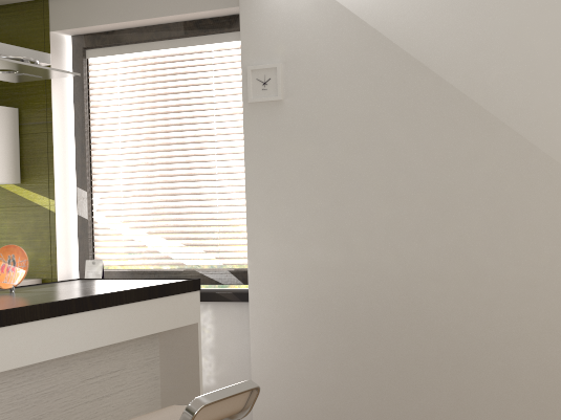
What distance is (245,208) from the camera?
4981 mm

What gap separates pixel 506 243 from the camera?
4.12 m

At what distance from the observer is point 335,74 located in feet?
14.5

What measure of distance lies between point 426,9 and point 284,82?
0.77 meters

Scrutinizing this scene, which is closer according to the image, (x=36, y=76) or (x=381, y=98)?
(x=36, y=76)

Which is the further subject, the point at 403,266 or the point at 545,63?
the point at 403,266

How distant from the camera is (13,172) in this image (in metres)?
5.26

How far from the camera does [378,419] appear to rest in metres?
4.37

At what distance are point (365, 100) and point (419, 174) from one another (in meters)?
0.44

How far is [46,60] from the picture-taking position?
12.0 feet

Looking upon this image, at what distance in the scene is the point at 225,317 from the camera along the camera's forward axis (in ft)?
15.8

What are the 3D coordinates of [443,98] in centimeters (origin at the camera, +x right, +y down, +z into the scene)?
(74, -51, 422)

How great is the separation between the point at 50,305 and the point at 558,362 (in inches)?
86.1

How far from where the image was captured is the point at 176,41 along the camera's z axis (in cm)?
511

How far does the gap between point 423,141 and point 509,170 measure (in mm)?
412

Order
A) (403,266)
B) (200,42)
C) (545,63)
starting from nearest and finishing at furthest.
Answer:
1. (545,63)
2. (403,266)
3. (200,42)

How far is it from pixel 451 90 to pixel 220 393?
6.36ft

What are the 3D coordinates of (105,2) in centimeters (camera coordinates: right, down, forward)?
(-96, -114, 509)

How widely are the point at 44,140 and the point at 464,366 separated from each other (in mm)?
2650

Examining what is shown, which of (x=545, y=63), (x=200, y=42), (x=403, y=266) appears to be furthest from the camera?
(x=200, y=42)

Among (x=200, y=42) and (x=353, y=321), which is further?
(x=200, y=42)

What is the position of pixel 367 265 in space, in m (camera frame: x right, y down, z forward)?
(0.41, 0.26, 4.38)

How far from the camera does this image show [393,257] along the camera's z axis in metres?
4.33
